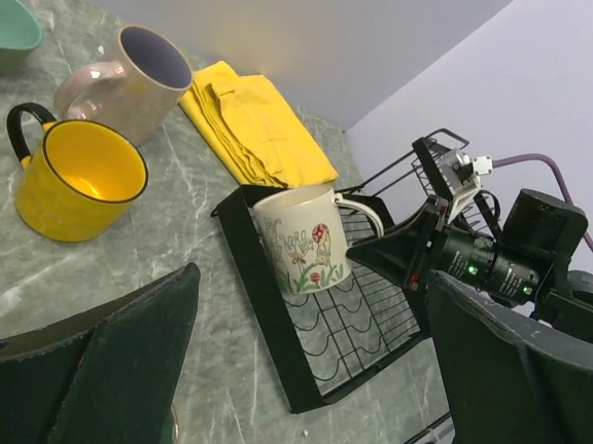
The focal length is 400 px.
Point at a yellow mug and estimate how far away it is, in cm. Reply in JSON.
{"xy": [85, 173], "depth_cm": 40.7}
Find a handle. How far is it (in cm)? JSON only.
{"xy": [42, 114], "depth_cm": 34.6}
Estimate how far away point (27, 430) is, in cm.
6.6
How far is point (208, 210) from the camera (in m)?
0.546
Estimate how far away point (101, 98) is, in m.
0.428
